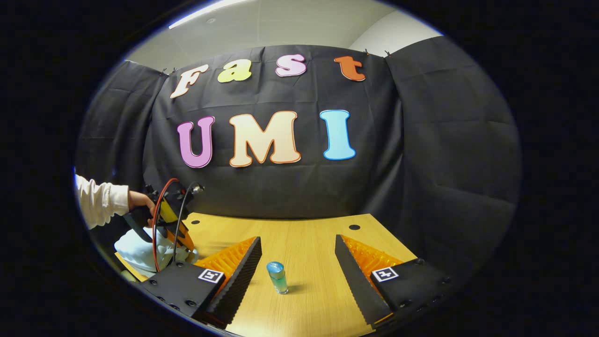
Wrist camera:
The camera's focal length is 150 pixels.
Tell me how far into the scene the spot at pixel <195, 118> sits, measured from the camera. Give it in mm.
652 mm.
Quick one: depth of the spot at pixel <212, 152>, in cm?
67.5 cm.
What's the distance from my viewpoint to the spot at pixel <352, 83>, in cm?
73.8 cm.
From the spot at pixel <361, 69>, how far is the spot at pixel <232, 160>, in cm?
108.2 cm.
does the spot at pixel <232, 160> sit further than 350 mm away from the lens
Yes.
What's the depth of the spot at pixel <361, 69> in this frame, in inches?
29.0 in.
